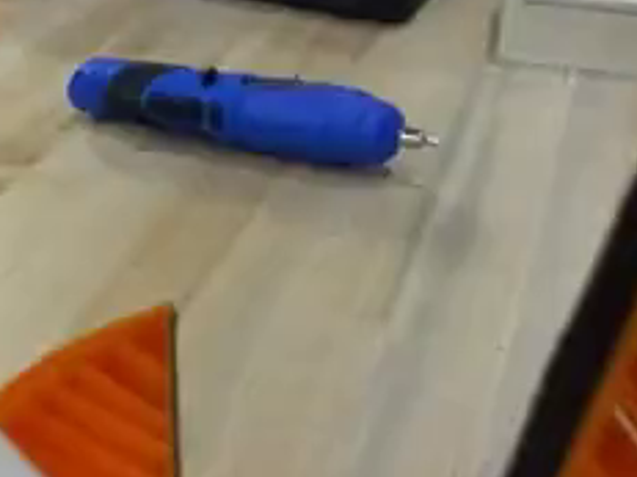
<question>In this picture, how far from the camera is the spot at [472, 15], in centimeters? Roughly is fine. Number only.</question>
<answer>85</answer>
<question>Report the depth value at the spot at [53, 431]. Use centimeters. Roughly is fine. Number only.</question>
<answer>15</answer>
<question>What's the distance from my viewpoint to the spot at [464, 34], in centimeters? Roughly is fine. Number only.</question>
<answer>81</answer>
